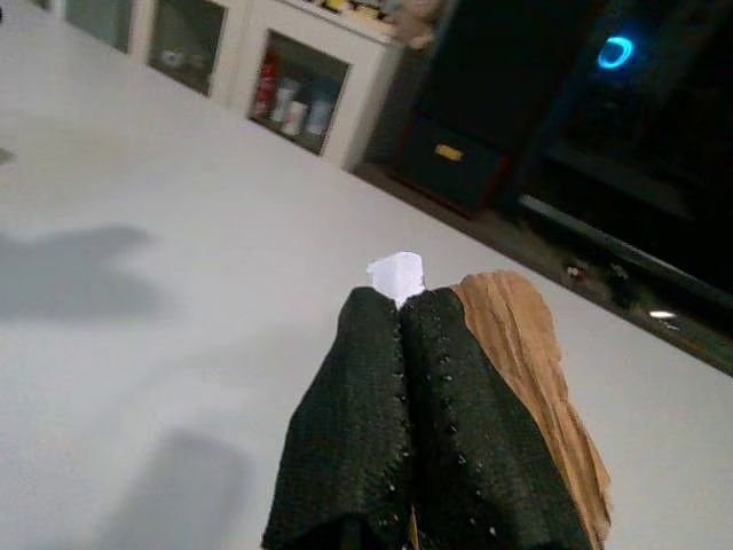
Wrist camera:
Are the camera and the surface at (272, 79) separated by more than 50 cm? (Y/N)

Y.

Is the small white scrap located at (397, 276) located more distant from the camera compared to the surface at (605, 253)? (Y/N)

N.

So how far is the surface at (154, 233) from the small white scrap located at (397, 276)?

30.2 cm.

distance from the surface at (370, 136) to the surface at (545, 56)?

42.4 cm.

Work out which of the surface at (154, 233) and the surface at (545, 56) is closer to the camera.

The surface at (154, 233).

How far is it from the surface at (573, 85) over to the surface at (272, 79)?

69.7 cm.

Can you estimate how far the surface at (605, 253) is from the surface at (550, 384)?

109.6 cm.

